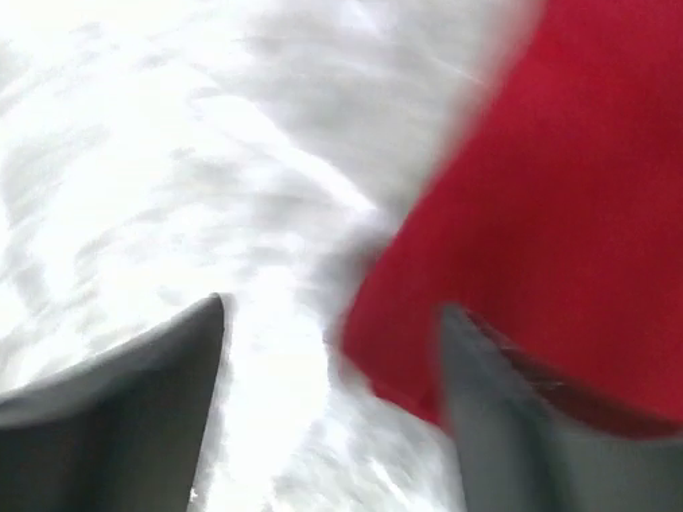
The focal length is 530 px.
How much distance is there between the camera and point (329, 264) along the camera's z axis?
218mm

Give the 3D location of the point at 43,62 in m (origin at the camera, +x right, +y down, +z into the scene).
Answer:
(-0.140, -0.091, 0.247)

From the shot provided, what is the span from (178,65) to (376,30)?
0.089 metres

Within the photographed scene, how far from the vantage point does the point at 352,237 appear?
0.216 meters

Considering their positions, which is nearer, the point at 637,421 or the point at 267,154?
the point at 637,421

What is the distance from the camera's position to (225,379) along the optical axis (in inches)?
8.94

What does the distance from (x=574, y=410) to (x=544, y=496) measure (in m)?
0.013

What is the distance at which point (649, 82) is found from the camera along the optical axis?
18.7 centimetres

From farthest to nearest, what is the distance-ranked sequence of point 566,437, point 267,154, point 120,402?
point 267,154 → point 120,402 → point 566,437

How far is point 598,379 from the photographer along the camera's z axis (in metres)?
0.193

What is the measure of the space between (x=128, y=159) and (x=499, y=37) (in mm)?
167

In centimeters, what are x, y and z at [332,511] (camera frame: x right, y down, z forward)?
(-0.4, 10.5, 21.7)

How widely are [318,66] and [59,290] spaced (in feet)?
0.508

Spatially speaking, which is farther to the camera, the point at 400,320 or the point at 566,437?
the point at 400,320

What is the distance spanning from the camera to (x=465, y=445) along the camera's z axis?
0.116 meters

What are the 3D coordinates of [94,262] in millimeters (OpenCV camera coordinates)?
(-112, 3, 240)

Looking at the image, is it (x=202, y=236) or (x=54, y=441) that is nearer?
(x=54, y=441)

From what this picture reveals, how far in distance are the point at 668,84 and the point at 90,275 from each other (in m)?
0.249

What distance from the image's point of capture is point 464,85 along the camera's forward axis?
207 millimetres

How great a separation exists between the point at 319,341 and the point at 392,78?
0.366 feet

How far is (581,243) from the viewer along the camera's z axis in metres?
0.195

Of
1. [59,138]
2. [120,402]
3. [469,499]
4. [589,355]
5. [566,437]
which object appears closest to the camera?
[566,437]

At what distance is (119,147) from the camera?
0.238 m
